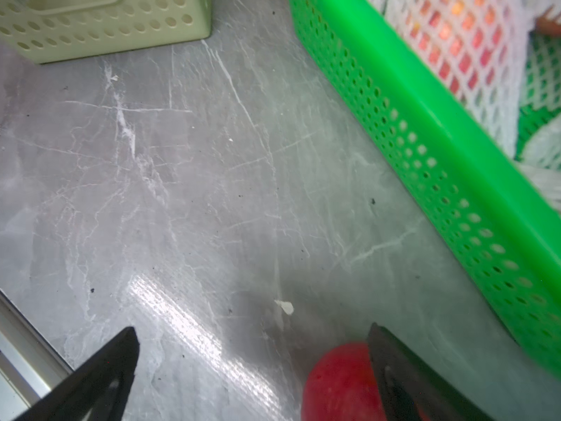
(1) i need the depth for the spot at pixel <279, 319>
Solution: 16.4 cm
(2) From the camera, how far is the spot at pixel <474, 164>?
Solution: 7.9 cm
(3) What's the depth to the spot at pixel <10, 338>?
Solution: 16.6 cm
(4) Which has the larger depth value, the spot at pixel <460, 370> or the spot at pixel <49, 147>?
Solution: The spot at pixel <49, 147>
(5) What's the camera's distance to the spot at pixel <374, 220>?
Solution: 17.6 cm
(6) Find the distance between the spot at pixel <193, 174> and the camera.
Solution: 18.7 cm
